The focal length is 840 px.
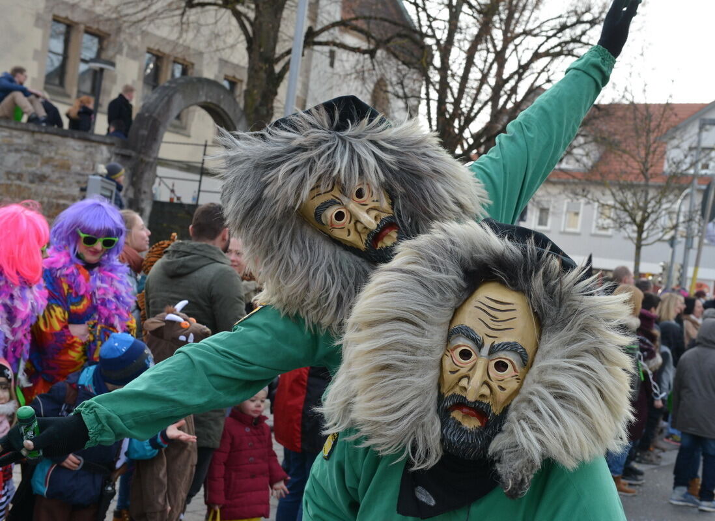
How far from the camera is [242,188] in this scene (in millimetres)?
2744

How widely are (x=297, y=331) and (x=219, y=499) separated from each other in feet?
7.92

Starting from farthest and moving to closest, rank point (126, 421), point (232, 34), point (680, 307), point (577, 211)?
point (577, 211) → point (232, 34) → point (680, 307) → point (126, 421)

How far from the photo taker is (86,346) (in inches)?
165

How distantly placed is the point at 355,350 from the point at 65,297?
2616mm

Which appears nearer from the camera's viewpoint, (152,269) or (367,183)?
(367,183)

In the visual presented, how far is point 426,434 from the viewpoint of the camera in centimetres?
196

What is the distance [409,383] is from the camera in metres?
1.98

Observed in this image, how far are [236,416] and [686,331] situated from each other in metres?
8.31

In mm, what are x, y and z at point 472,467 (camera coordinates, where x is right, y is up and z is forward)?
(270, -486, 1981)

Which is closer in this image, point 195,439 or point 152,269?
point 195,439

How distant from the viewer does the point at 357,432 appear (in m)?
2.14

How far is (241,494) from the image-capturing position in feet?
15.6

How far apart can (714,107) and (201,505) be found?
38705 millimetres

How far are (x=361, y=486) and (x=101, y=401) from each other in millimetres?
792

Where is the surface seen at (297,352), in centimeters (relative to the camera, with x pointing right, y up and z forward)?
(-19, -29, 263)

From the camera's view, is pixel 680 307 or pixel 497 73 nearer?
pixel 680 307

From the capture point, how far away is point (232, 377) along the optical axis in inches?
99.8

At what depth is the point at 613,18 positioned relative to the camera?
3209 millimetres

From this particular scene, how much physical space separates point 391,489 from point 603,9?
14342 mm

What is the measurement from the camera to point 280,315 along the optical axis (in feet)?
8.70

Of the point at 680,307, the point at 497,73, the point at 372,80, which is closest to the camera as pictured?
the point at 680,307

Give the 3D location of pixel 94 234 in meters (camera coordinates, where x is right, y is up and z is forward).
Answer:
(-1.35, 0.13, 4.32)
